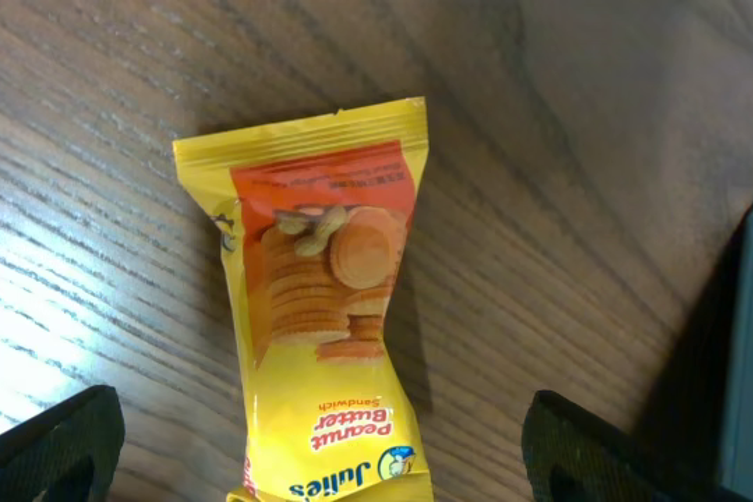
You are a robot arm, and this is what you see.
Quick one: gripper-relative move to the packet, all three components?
left 0.003 meters, up 0.037 meters, forward 0.039 meters

